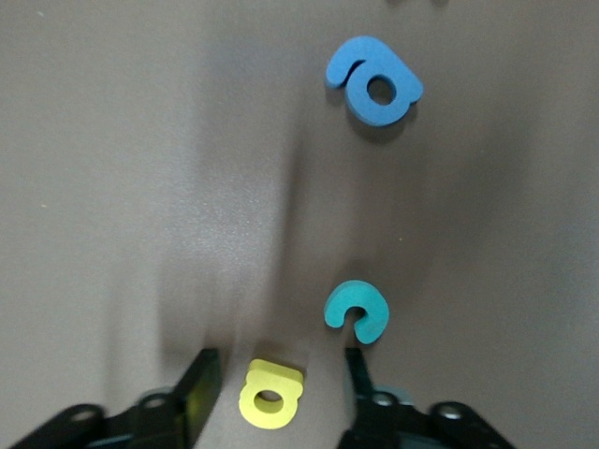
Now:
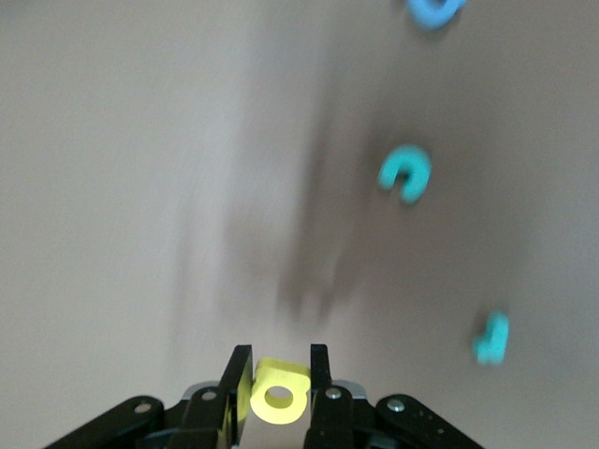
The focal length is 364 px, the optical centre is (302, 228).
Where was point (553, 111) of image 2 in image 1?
[547, 223]
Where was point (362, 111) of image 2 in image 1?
[298, 233]
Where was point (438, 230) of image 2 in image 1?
[408, 377]
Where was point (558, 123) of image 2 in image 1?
[555, 238]
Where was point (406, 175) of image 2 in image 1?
[361, 311]
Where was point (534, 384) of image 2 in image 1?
out of view
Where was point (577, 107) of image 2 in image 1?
[578, 216]
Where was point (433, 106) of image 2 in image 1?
[391, 222]
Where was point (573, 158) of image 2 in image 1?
[579, 280]
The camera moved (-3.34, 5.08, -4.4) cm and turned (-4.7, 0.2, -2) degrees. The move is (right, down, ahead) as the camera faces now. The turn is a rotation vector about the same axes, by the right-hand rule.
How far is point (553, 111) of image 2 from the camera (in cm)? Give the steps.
In image 1: (547, 223)
Lens distortion: small
With the camera's turn undone = (547, 223) rotated by (4.7, -0.2, 2) degrees = (547, 202)
Parallax in y = 202 - 111 = 91 px
Pixels from centre = 202 - 228 = -26 px
Depth = (focal length * move down - pixels from centre * move ahead) / parallax = (364 * 5.08 - (-26) * (-4.4)) / 91 = (1849.12 - 114.4) / 91 = 1734.72 / 91 = 19.1 cm
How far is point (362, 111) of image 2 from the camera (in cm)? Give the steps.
In image 1: (298, 233)
Lens distortion: small
With the camera's turn undone = (298, 233) rotated by (4.7, -0.2, 2) degrees = (297, 203)
Parallax in y = 203 - 111 = 92 px
Pixels from centre = 203 - 228 = -25 px
Depth = (focal length * move down - pixels from centre * move ahead) / parallax = (364 * 5.08 - (-25) * (-4.4)) / 92 = (1849.12 - 110) / 92 = 1739.12 / 92 = 18.9 cm
